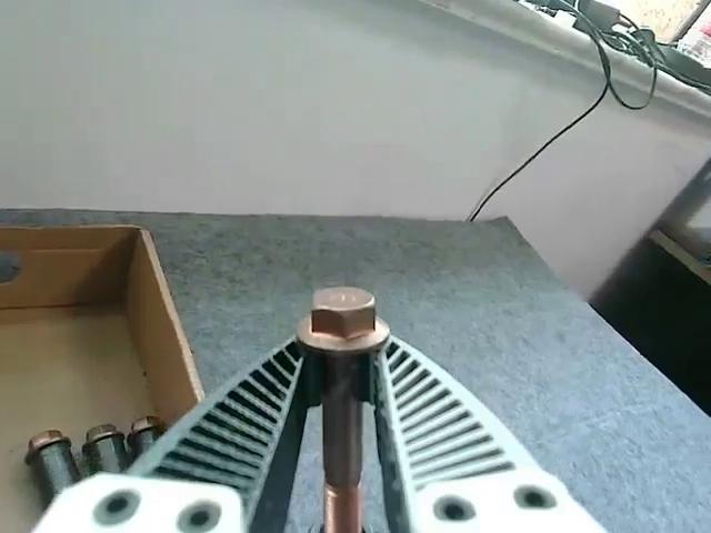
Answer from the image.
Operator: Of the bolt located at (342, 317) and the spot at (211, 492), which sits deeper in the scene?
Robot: the bolt located at (342, 317)
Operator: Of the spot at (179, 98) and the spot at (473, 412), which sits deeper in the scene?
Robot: the spot at (179, 98)
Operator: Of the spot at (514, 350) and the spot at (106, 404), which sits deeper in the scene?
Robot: the spot at (514, 350)
